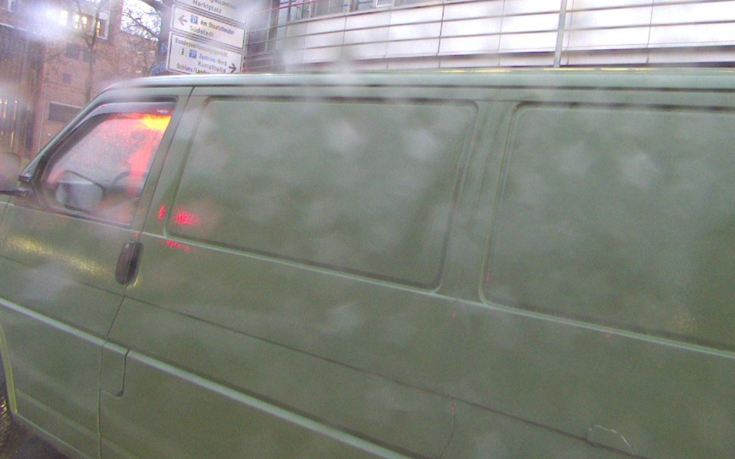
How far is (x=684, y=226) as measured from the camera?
3.75 ft

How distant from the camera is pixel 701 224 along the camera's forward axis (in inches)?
44.7

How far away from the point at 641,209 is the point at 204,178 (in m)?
1.46

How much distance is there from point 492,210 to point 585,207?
0.22 meters

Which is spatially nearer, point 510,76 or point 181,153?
point 510,76

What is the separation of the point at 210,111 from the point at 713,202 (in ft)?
5.59

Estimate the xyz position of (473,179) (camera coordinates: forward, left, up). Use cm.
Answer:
(139, -26, 12)

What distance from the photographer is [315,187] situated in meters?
1.84

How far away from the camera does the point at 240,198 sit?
1.92 m

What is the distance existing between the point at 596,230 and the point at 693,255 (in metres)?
0.19

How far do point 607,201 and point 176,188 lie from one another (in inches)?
60.9

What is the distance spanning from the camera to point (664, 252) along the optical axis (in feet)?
3.76

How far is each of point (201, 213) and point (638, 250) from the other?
1.41 m

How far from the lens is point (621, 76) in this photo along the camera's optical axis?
1390 mm

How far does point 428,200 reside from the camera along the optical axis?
4.73 feet

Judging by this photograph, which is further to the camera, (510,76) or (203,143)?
(203,143)

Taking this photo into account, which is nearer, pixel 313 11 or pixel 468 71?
pixel 468 71

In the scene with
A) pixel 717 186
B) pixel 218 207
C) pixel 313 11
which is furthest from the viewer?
pixel 218 207

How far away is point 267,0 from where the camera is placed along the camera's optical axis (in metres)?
2.01

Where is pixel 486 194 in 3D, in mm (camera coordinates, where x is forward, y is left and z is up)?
(1374, -288, 83)

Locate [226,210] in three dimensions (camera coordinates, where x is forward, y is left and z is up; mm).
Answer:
(1965, 473, 64)

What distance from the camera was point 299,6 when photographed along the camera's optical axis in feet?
6.19

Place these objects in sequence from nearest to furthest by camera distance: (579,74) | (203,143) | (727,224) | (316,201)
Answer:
(727,224) < (579,74) < (316,201) < (203,143)
